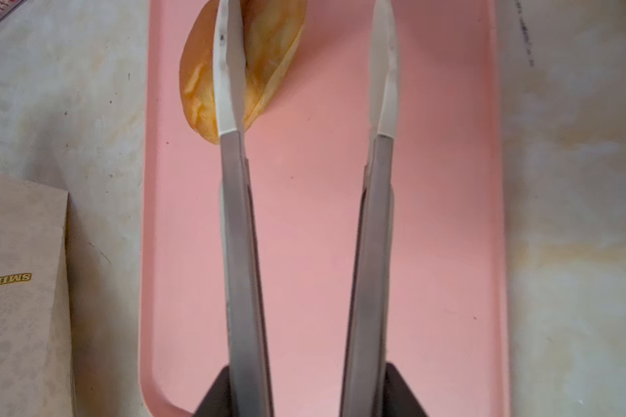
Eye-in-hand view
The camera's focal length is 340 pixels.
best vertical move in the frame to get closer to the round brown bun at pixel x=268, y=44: up
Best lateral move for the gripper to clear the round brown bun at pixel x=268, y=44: right.
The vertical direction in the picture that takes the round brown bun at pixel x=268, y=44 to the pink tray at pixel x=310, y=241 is down.
